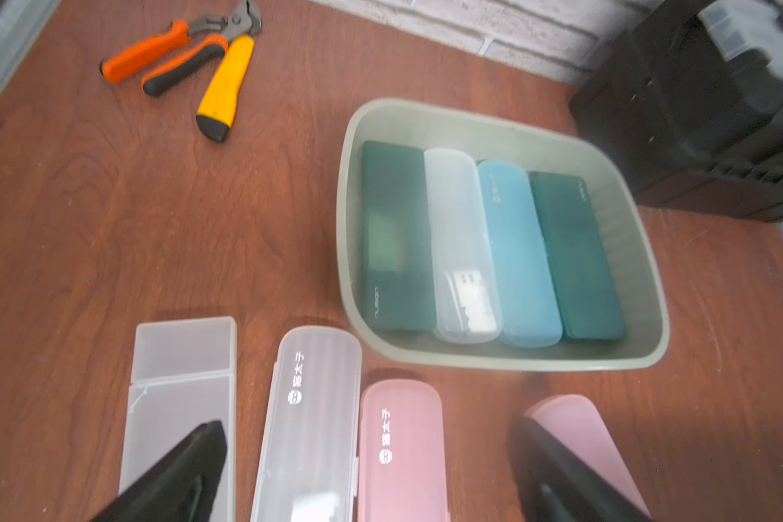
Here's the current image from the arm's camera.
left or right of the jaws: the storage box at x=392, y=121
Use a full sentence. To grasp the storage box at x=392, y=121, the jaws have to slide right.
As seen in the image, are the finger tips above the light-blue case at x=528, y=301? No.
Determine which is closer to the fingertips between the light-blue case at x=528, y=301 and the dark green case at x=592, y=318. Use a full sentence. Of the light-blue case at x=528, y=301 and the dark green case at x=592, y=318, the one closer to the gripper's fingertips is the light-blue case.
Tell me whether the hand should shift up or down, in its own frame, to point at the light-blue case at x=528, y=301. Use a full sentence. For pointing at the light-blue case at x=528, y=301, the required vertical shift in the end effector's frame is down.
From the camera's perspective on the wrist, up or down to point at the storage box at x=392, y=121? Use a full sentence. For pointing at the storage box at x=392, y=121, the required shift in the wrist image is up.
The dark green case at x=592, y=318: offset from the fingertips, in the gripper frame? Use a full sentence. Measured from the fingertips in gripper coordinates, the dark green case at x=592, y=318 lies 24.3 cm right, 12.0 cm down and 20.6 cm forward.
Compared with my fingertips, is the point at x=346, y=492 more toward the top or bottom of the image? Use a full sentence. The point at x=346, y=492 is closer to the bottom edge than the fingertips.
